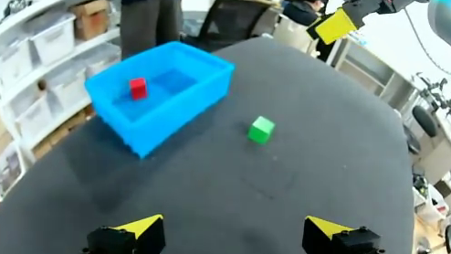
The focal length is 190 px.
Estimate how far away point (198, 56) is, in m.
0.354
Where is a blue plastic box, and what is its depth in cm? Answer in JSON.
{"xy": [187, 79], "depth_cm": 39.7}
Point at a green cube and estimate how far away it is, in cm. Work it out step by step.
Position in the image: (263, 127)
Opposite edges: (256, 141), (267, 119)
Span in the image = √((267 - 256)² + (141 - 119)²) = 25 px
True span ≈ 4.1 cm
Distance from the camera = focal length × true span / span in the image = 190 × 4.1 / 25 = 31.2 cm
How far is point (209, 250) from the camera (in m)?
0.198
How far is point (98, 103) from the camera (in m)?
0.223
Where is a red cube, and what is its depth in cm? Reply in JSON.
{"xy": [139, 83], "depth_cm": 31.4}
